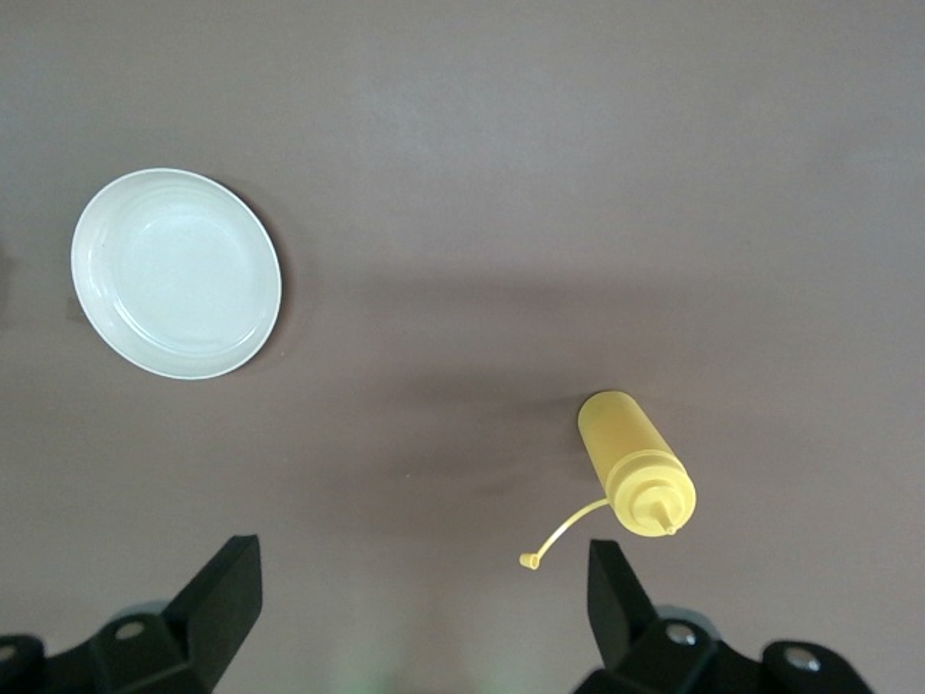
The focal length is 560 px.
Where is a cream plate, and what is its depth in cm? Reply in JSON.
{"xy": [175, 266], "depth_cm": 54.0}
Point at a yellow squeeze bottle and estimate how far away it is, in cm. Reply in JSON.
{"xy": [646, 485], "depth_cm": 40.7}
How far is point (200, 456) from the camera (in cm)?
60.0
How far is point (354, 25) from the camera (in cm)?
48.5
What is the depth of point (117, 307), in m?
0.55
